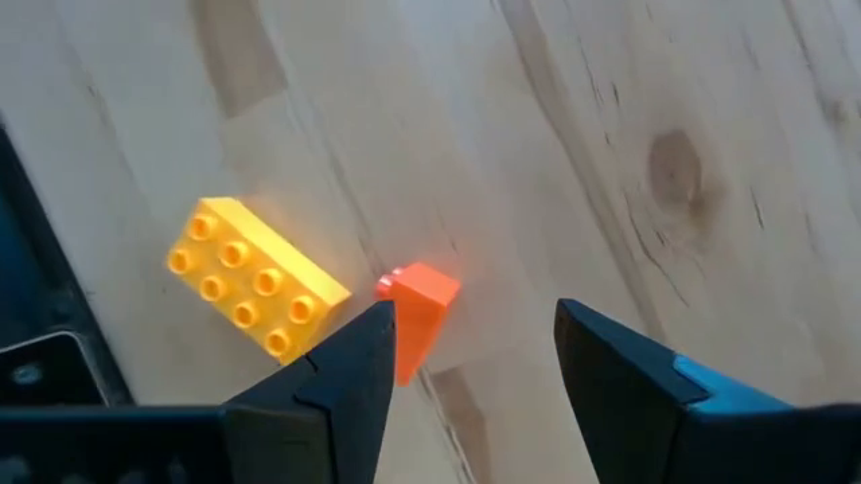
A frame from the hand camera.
If the image were rotated by four quarter turns, would the yellow block near column 256, row 280 sit on the right or left?
Answer: Left.
Cutting the photo along a vertical line between the small orange block near column 419, row 308 and the yellow block near column 256, row 280, which half, right or left, would the yellow block near column 256, row 280 end up in?
Answer: Left.
